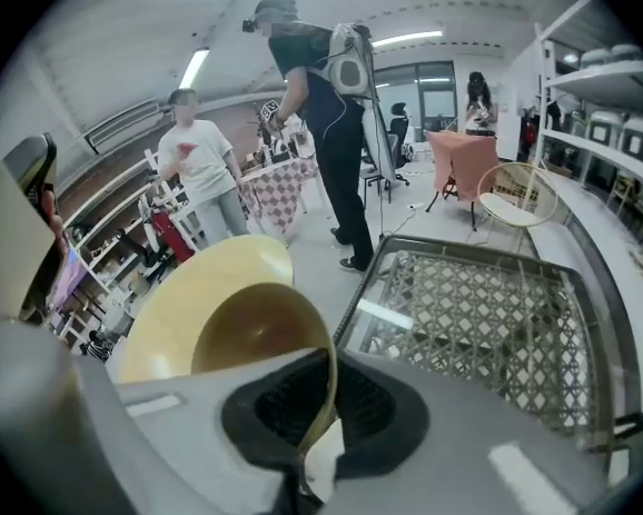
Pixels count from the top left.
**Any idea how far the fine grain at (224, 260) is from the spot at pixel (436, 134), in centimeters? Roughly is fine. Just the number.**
171

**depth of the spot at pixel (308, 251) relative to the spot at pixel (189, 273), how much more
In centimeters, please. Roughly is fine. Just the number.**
118

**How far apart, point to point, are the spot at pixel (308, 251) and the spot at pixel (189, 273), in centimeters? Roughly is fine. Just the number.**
122

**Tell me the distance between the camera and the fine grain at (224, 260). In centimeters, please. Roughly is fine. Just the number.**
48

